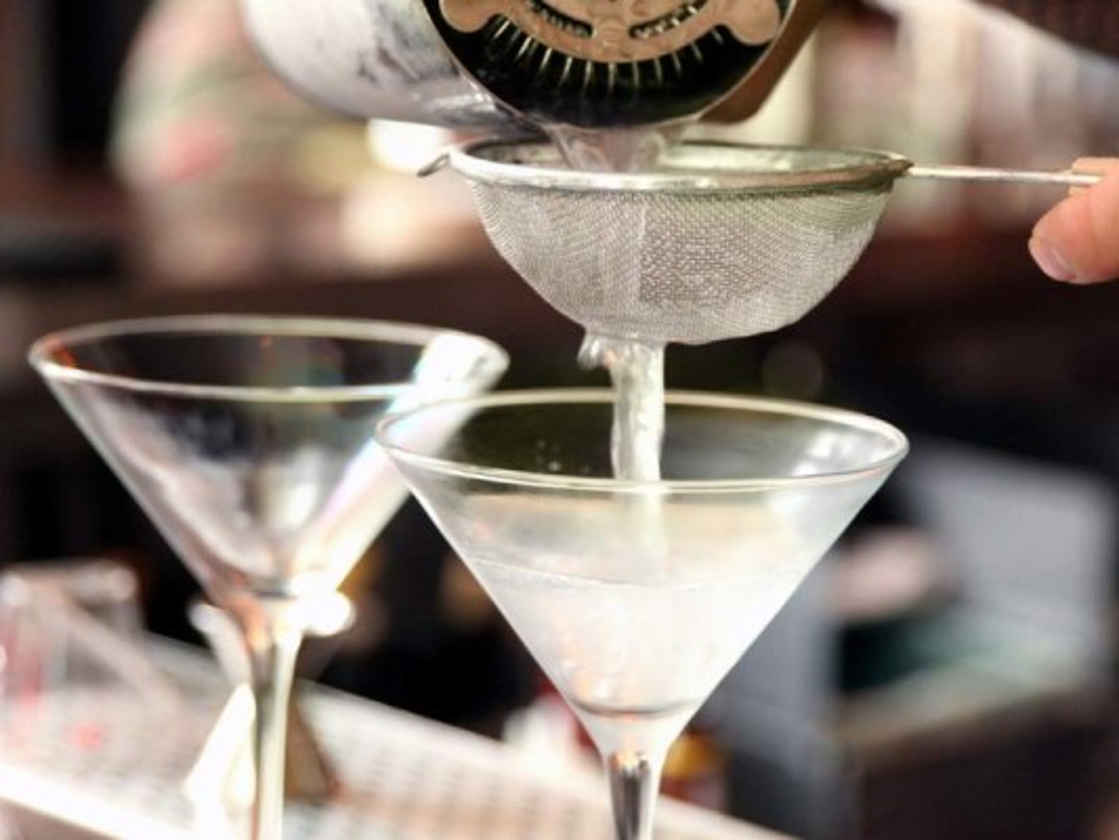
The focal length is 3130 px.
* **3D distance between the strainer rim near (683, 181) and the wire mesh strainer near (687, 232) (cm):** 1.1
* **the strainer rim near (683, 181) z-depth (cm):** 55.9
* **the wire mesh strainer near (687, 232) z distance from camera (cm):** 56.6
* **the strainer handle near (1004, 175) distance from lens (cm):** 54.6
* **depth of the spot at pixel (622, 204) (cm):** 56.4
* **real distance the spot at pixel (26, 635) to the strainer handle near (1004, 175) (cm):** 32.2
